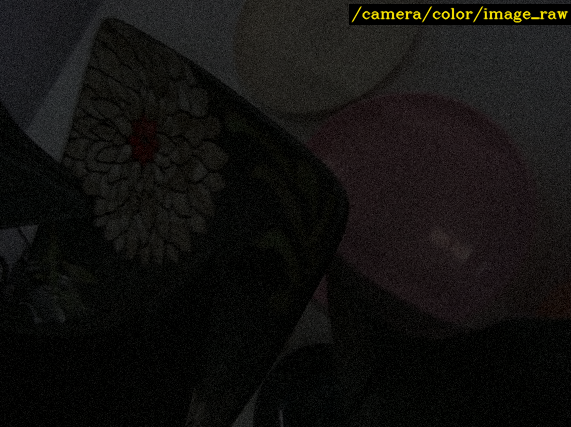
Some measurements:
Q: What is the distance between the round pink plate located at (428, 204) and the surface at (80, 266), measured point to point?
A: It's about 26.8 centimeters.
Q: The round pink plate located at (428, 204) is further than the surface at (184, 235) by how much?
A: Just about 12.0 centimeters.
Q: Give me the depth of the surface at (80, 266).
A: It's roughly 23.1 centimeters from the lens.
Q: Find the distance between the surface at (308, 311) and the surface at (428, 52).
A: 26.2 centimeters
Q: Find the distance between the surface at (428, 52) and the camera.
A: The surface at (428, 52) sits about 31.6 centimeters away.
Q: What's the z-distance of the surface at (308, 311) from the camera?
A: The depth is 32.6 centimeters.
